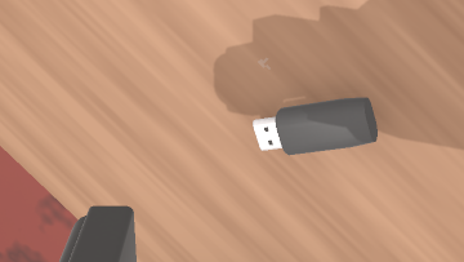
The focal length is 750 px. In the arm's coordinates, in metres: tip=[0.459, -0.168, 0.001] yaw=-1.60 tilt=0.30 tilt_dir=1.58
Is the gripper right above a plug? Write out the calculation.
Plug: pixel (319, 127)
Where the gripper would land: (438, 135)
Error right in the image ≈ -0.027 m
Error up in the image ≈ 0.002 m
Image right, in the arm's axes = (cos(yaw), sin(yaw)) = (cos(-1.60), sin(-1.60)) = (-0.029, -1.000)
Image up, in the arm's axes = (-sin(yaw), cos(yaw)) = (1.000, -0.029)
Move = error right · image right + error up · image up = -0.027 · (-0.029, -1.000) + 0.002 · (1.000, -0.029) = (0.003, 0.027) m
Target = tip + move = (0.459, -0.168) + (0.003, 0.027) = (0.462, -0.141) m
Length of the move = √(0.003² + 0.027²) = 0.027 m
Lined up (within 0.02 m)? 0.027 ≥ 0.02, so no
